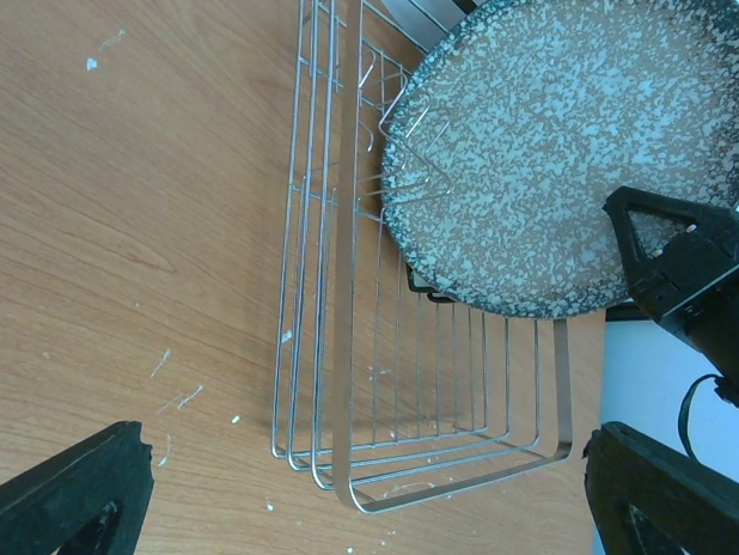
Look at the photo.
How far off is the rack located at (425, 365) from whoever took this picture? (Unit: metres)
Approximately 0.483 m.

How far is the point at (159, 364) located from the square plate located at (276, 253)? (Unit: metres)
I don't see any square plate in this image.

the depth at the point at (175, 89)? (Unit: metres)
Approximately 0.316 m.

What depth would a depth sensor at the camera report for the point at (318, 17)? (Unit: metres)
Approximately 0.425 m.

